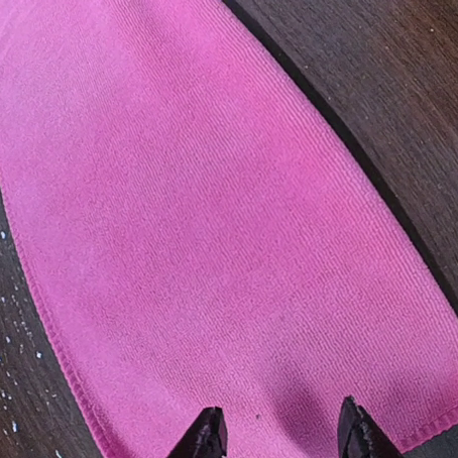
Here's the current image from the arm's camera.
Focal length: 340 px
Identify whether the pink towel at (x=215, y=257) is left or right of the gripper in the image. The pink towel at (x=215, y=257)? left.
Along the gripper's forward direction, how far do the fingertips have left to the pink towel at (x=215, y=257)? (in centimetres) 4.6 centimetres along the approach axis.
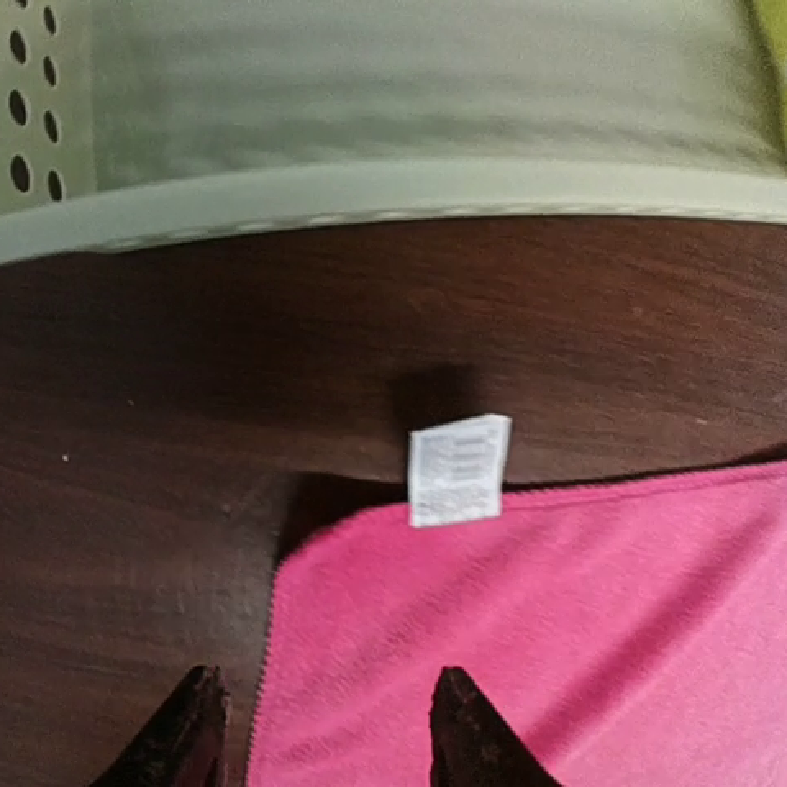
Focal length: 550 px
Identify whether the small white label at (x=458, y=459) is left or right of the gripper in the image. The small white label at (x=458, y=459)? right.
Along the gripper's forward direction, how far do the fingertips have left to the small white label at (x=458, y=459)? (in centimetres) 5.8 centimetres along the approach axis.
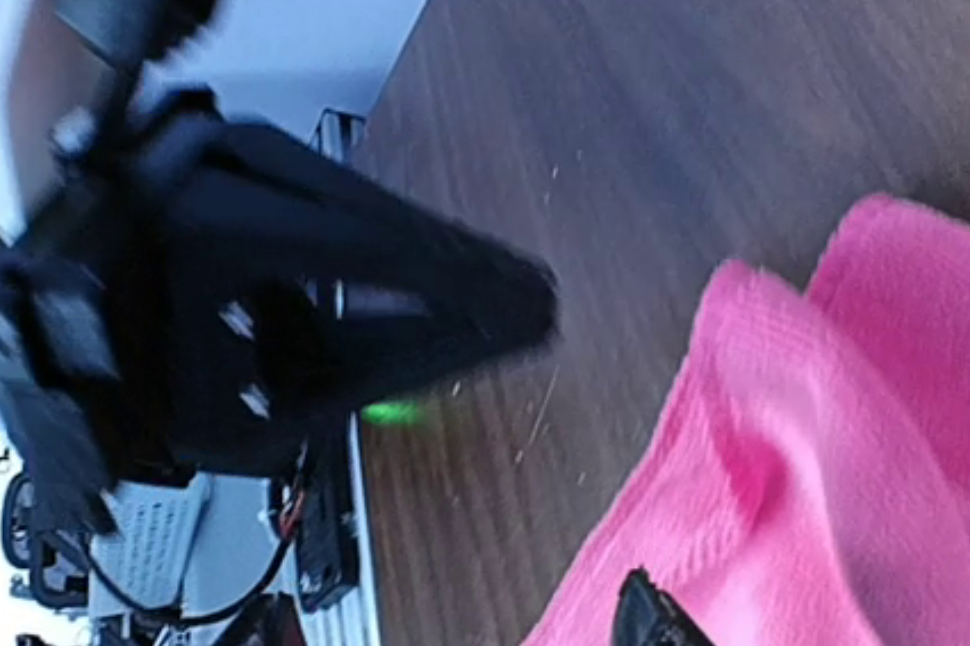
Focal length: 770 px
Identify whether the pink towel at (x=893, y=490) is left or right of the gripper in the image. The pink towel at (x=893, y=490)? right.
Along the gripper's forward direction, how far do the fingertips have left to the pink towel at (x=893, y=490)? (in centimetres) 1.7 centimetres along the approach axis.
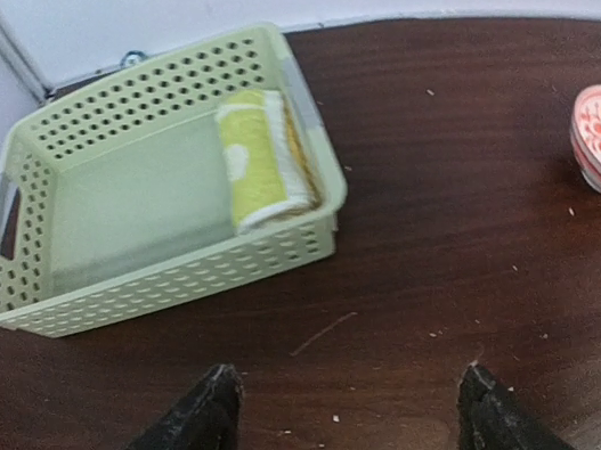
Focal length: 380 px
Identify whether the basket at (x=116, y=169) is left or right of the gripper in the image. The basket at (x=116, y=169)? left.
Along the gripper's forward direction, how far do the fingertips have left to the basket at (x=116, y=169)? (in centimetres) 25.9 centimetres along the approach axis.
